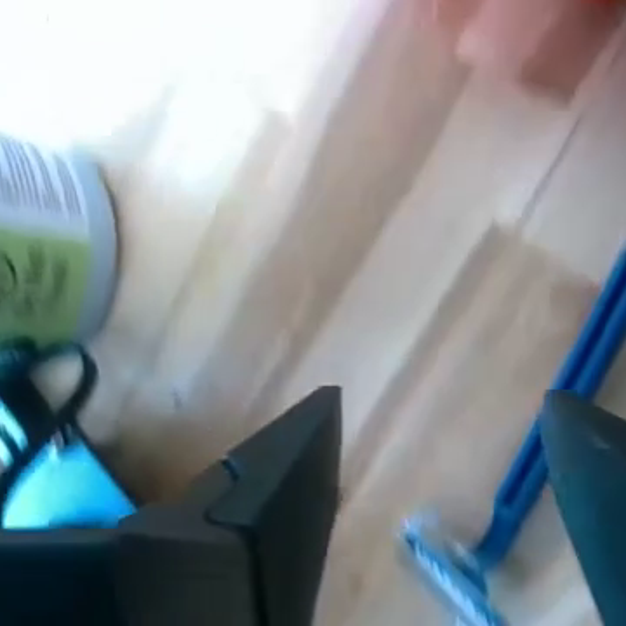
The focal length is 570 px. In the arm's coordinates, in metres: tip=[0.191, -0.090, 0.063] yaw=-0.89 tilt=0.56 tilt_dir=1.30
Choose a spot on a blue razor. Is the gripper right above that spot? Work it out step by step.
Blue razor: at (581, 369)
Where the gripper would land: (502, 398)
Error right in the picture ≈ 0.025 m
Error up in the picture ≈ 0.009 m
Picture right, in the arm's axes = (cos(yaw), sin(yaw)) = (cos(-0.89), sin(-0.89)) = (0.629, -0.777)
Picture up, in the arm's axes = (-sin(yaw), cos(yaw)) = (0.777, 0.629)
Move = error right * picture right + error up * picture up = 0.025 * (0.629, -0.777) + 0.009 * (0.777, 0.629) = (0.023, -0.014) m
Goal = tip + move = (0.191, -0.090) + (0.023, -0.014) = (0.214, -0.104) m
Distance to move = sqrt(0.023^2 + (-0.014)^2) = 0.027 m
Lined up (within 0.02 m)? 0.027 >= 0.02, so no
